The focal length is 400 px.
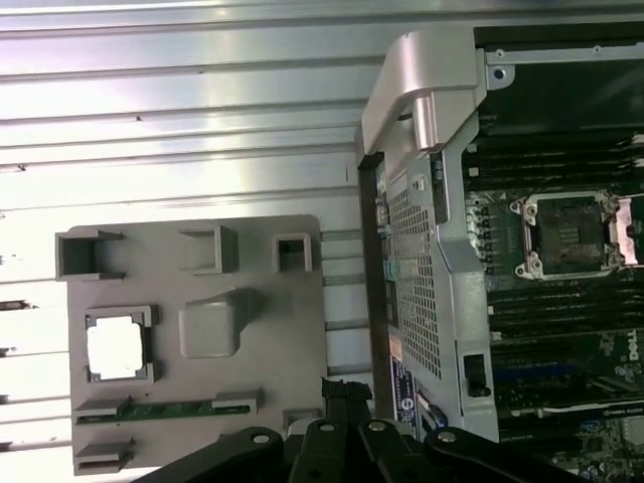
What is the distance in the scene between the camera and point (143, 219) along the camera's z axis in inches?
13.73

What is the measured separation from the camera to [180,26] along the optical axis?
0.36 meters

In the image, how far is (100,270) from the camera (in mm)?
339

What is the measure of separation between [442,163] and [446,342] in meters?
0.09

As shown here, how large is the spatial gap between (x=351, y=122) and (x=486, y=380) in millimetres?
252

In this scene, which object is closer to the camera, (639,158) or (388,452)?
(388,452)

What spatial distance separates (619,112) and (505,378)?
0.23m

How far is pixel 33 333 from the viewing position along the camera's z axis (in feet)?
1.12

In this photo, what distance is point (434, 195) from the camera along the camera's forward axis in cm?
20.7

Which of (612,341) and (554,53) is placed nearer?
(554,53)

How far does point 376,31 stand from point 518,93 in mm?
167

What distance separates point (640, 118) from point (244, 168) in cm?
34.0

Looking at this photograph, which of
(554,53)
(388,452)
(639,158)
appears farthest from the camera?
(639,158)

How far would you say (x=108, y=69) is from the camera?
1.155 ft

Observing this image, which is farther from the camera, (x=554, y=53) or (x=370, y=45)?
(x=370, y=45)

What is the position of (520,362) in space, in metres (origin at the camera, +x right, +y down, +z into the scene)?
(0.173, 0.100, 0.341)

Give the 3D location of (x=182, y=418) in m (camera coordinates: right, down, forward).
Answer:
(-0.110, 0.136, 0.316)

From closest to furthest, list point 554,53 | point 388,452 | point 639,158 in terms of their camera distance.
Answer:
1. point 388,452
2. point 554,53
3. point 639,158

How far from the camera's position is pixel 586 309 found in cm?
34.4

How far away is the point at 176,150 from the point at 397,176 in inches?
7.94

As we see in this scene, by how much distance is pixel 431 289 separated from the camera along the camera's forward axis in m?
0.22

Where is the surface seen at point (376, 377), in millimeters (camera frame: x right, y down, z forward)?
(48, 111, 337)

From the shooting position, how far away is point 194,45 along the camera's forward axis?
1.171ft
